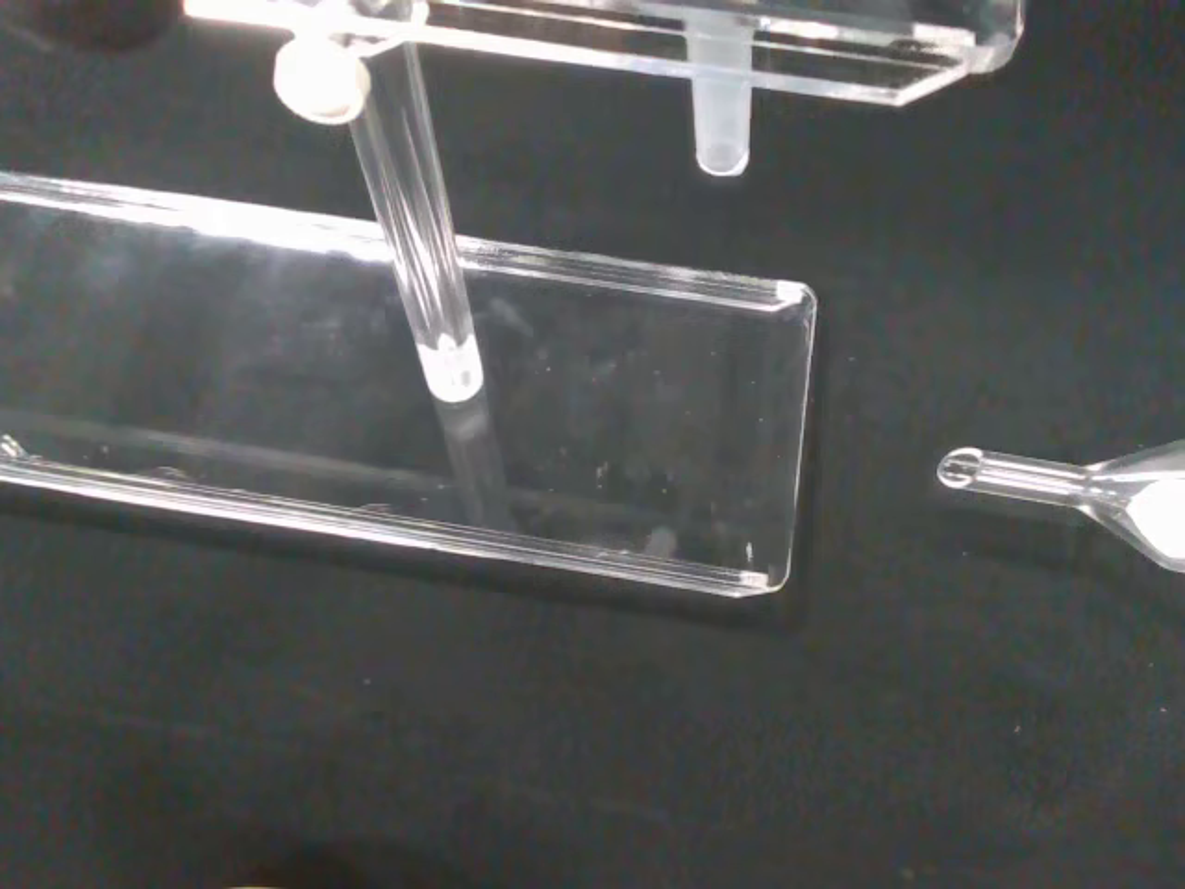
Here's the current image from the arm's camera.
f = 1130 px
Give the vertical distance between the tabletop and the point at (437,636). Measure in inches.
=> Approximately 0.0 inches
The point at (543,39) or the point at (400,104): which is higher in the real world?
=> The point at (543,39)
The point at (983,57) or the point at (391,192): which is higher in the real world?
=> The point at (983,57)
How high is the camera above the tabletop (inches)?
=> Approximately 11.5 inches
